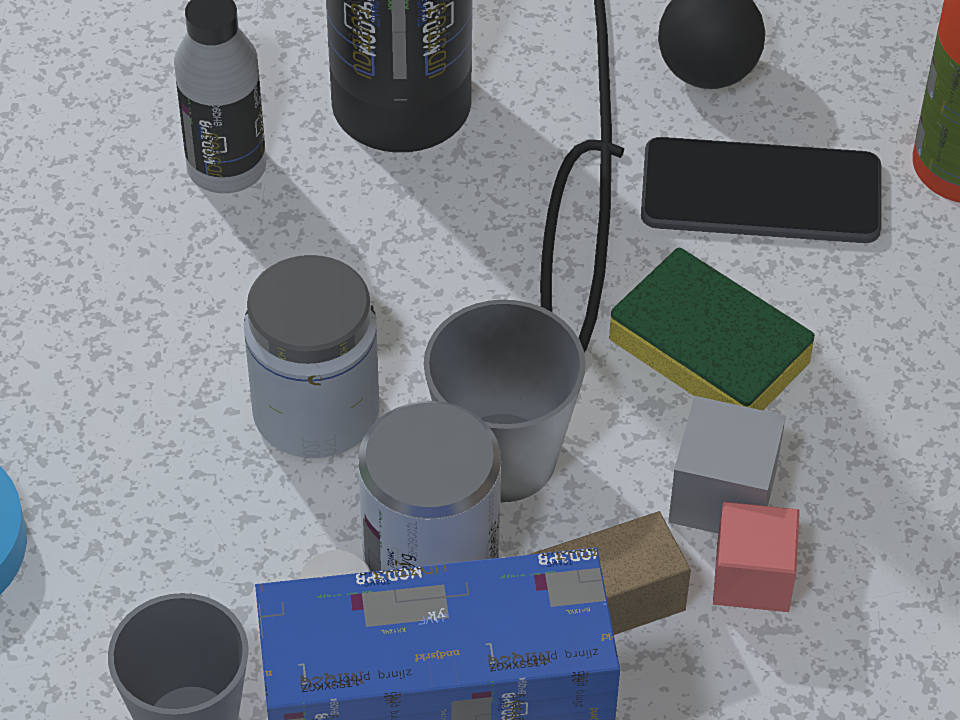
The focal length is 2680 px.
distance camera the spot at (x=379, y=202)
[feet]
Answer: 5.3 ft
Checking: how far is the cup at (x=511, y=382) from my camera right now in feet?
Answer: 5.0 ft
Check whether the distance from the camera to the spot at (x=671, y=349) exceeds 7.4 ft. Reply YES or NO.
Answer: NO
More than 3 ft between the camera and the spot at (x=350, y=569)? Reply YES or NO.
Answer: YES
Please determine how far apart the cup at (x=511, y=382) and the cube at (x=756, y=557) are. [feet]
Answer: 0.6 ft
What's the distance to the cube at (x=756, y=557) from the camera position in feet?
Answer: 4.7 ft
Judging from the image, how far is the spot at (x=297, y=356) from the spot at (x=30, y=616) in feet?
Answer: 0.7 ft
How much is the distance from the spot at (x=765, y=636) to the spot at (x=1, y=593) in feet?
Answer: 1.4 ft
